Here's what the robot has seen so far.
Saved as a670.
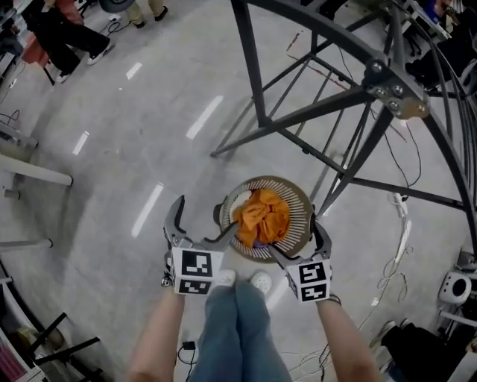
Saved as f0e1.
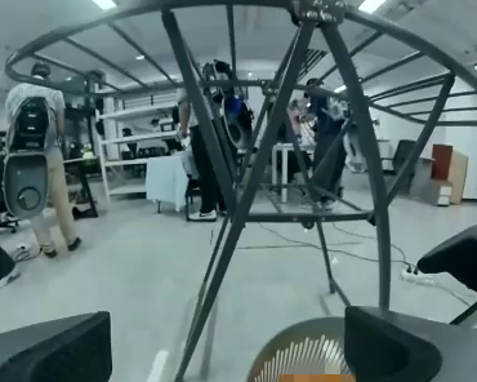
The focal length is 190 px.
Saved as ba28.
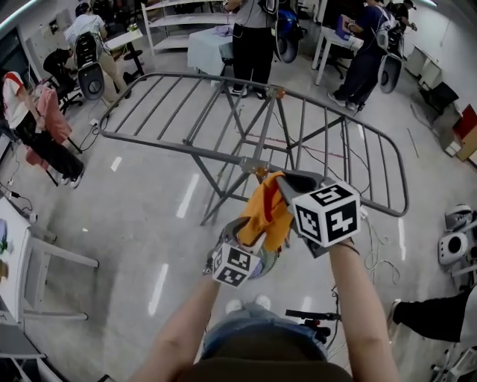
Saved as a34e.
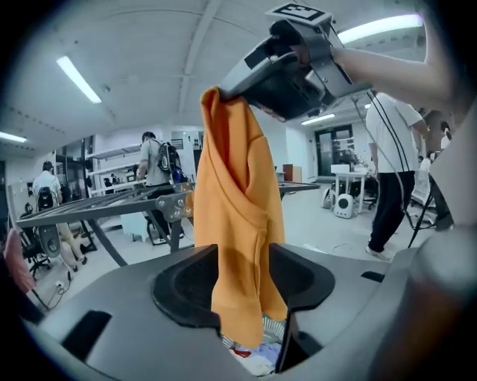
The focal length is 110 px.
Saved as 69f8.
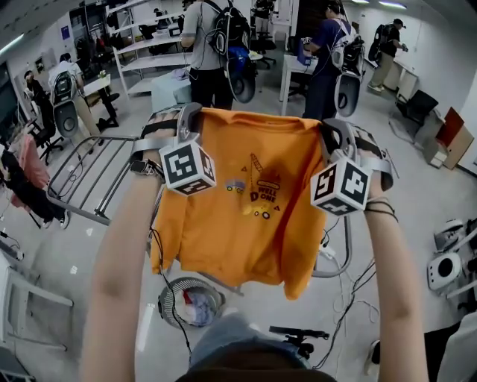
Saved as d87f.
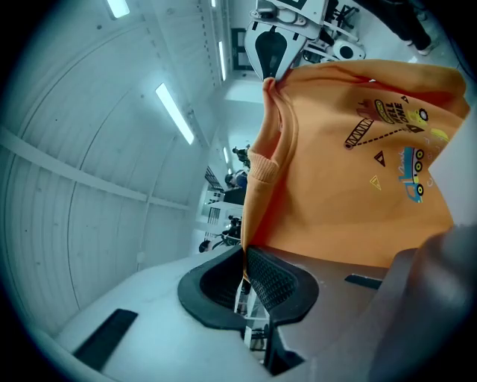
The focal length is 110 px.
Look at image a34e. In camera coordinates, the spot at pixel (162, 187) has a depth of 52.7 centimeters.
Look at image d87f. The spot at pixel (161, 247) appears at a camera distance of 201.8 centimeters.
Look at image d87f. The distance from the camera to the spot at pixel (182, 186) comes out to 264.6 centimeters.
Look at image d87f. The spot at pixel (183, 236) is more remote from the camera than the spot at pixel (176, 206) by 63.7 centimeters.
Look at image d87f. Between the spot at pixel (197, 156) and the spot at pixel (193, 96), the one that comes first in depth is the spot at pixel (193, 96).
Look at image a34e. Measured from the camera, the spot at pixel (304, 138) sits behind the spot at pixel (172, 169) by 291.4 centimeters.
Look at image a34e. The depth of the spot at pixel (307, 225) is 157.8 centimeters.
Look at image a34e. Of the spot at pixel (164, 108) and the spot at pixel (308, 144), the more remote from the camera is the spot at pixel (308, 144).
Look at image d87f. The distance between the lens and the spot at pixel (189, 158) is 275.1 centimeters.
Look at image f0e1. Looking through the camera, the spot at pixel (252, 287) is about 89.4 centimeters away.
